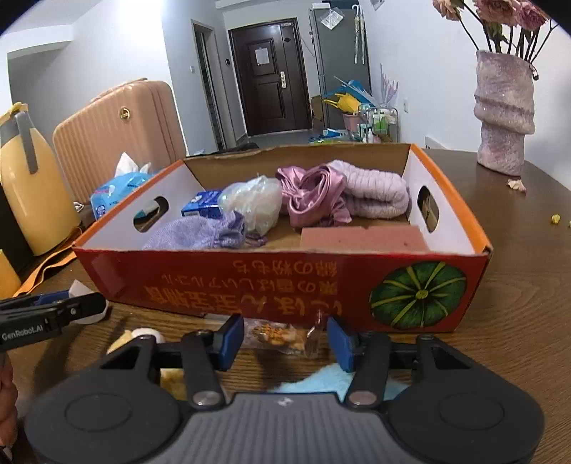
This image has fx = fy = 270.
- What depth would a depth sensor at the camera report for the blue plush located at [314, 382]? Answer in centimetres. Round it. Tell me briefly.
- Roughly 15 cm from the viewpoint.
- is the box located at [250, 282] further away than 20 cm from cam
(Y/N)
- N
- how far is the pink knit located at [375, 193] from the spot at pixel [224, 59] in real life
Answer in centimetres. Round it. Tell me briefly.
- ~447 cm
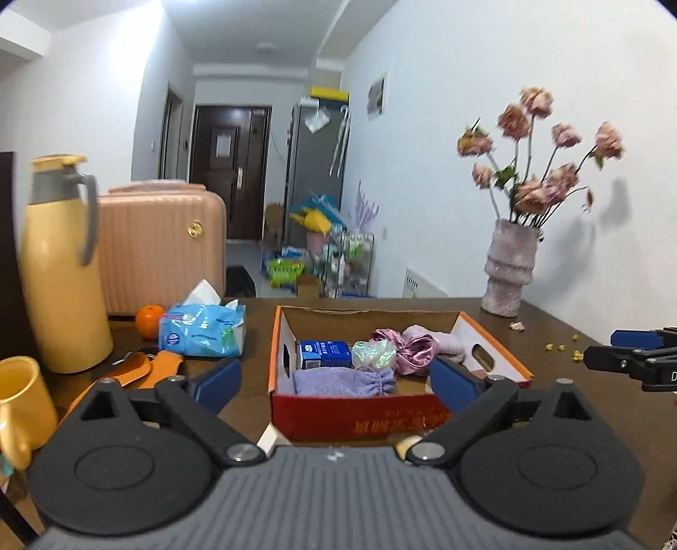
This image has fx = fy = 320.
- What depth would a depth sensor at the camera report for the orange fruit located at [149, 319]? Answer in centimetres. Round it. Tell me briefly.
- Roughly 45 cm from the viewpoint.
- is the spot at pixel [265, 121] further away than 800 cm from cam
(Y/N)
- N
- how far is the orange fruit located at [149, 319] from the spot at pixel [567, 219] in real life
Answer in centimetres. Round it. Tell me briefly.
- ~103 cm
